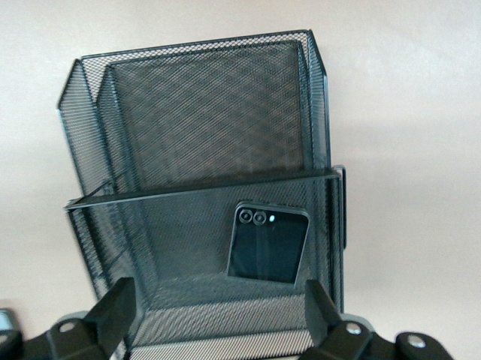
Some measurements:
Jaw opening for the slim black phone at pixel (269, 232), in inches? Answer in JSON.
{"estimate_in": 2.8}

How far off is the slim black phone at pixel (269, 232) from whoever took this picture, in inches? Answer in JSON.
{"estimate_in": 11.0}

